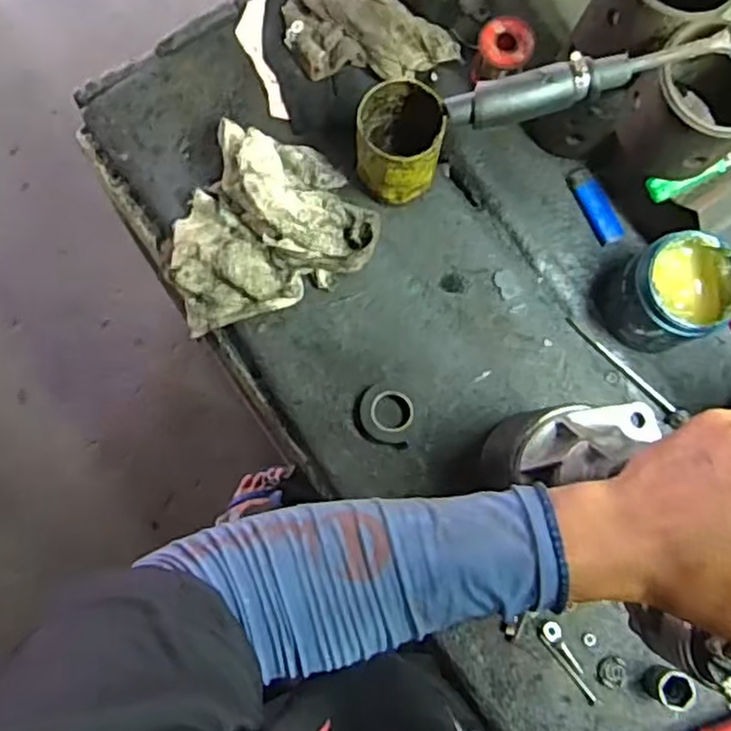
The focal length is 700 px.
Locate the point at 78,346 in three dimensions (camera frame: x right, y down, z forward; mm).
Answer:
(-622, -42, 1525)

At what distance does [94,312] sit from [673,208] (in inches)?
49.10

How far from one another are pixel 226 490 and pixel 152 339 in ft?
1.195

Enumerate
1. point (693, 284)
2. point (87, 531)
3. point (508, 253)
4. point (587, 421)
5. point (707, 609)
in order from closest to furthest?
1. point (707, 609)
2. point (587, 421)
3. point (693, 284)
4. point (508, 253)
5. point (87, 531)

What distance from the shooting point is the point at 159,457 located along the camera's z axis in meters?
1.496

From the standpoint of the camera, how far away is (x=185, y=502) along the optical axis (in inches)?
58.15

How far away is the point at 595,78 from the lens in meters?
0.473

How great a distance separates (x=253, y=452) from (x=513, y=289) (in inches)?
37.36

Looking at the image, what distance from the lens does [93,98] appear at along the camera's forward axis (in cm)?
71.4

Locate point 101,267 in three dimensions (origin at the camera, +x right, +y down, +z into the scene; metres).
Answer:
(-0.576, -0.214, 1.539)

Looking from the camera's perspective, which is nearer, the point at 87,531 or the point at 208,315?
the point at 208,315

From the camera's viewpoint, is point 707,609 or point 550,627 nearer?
point 707,609

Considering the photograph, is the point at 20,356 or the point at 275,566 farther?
the point at 20,356

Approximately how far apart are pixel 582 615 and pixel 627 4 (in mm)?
516

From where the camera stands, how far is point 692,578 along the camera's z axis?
306 millimetres

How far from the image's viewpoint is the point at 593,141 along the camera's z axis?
0.679m

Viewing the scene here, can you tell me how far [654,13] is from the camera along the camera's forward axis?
0.510 m

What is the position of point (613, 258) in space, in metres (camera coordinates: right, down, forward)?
(0.249, -0.108, 0.710)

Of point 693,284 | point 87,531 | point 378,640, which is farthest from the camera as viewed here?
point 87,531

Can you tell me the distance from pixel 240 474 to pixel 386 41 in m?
1.030

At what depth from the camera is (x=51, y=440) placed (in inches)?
58.52

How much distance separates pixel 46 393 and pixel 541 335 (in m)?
1.179

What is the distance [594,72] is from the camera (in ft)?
1.551
